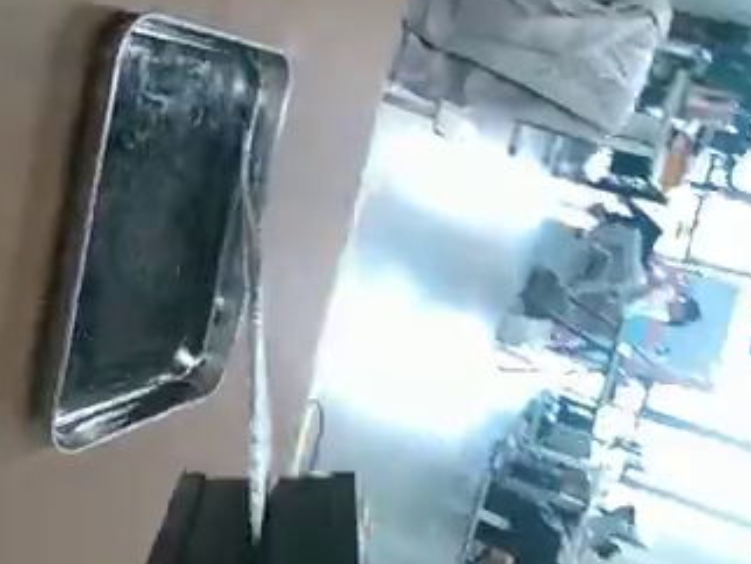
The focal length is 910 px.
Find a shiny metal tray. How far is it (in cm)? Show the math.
Pixel: (185, 110)
Edge pixels: (115, 435), (201, 29)
Apparent span = √((201 − 115)² + (435 − 29)²) = 415 px
True span ≈ 26.9 cm
Distance = focal length × true span / apparent span = 910 × 26.9 / 415 = 59.0 cm
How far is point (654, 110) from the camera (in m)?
4.68
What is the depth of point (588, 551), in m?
6.47
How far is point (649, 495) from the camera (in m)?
6.39
